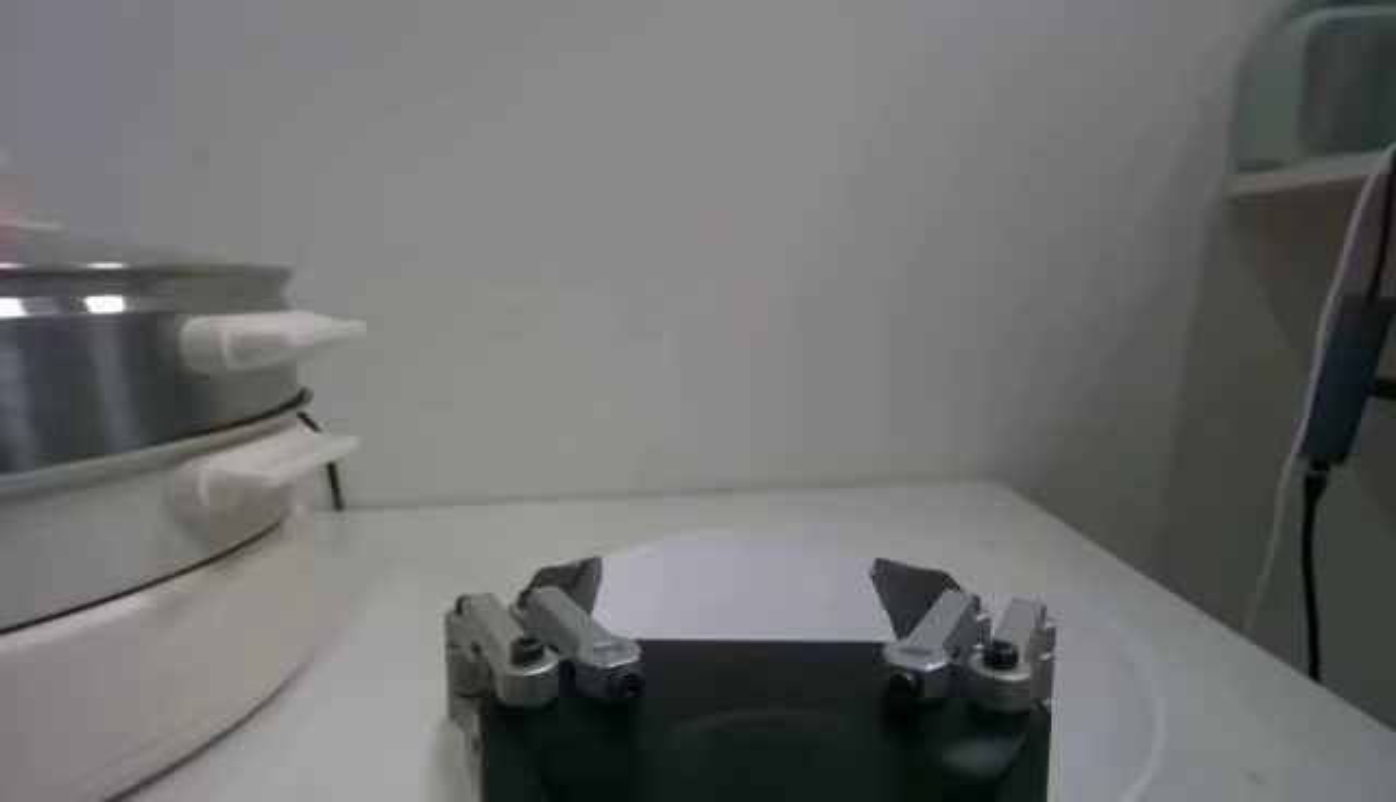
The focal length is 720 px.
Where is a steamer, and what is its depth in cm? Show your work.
Position in the image: (131, 502)
Edge pixels: (178, 258), (178, 757)
Size in the image = 757 − 258 = 499 px
Real size ≈ 21.6 cm
Distance from the camera = focal length × real size ÷ size in the image = 720 × 21.6 ÷ 499 = 31.2 cm
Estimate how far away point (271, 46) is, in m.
0.59
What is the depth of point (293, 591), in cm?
37.6
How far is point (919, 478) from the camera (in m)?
0.70
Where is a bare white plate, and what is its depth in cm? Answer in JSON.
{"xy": [851, 591], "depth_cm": 44.9}
